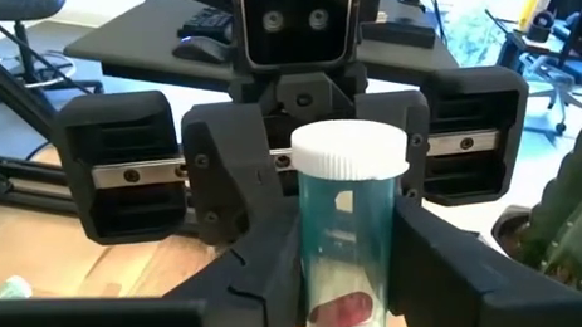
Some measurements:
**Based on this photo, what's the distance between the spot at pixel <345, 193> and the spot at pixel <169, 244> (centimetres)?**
about 46.5 cm

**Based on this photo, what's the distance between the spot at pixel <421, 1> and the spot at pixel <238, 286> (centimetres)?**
about 118.8 cm

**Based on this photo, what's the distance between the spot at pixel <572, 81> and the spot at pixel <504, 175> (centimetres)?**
about 314.1 cm

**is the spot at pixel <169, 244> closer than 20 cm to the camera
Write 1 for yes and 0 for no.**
0

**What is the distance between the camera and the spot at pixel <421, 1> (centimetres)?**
about 108.9 cm

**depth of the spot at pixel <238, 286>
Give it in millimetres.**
about 63 mm

